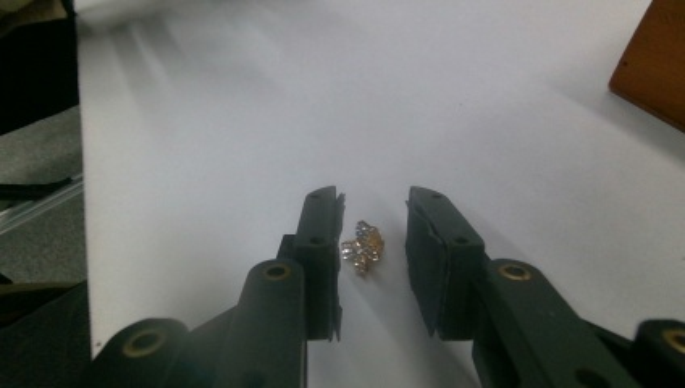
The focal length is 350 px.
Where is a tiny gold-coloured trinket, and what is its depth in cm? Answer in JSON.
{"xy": [361, 249], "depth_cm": 12.2}
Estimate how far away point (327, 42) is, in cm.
19.8
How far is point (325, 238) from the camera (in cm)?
7.8
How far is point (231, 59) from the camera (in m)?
0.207
